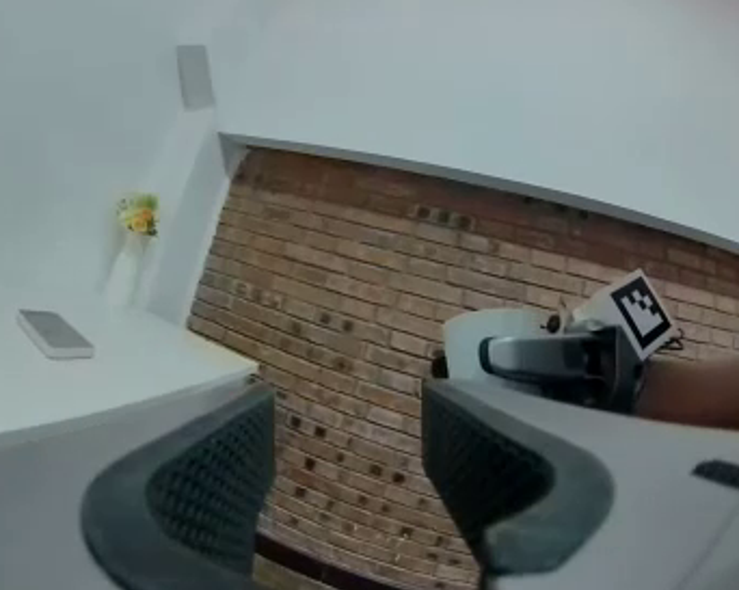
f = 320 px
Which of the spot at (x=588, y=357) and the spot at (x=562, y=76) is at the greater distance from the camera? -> the spot at (x=562, y=76)
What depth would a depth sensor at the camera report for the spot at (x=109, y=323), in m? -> approx. 0.684 m
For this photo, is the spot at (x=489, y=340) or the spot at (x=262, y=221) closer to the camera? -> the spot at (x=489, y=340)
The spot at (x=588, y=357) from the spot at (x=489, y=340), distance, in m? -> approx. 0.083 m
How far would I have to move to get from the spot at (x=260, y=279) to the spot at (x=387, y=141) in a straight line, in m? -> approx. 0.605 m
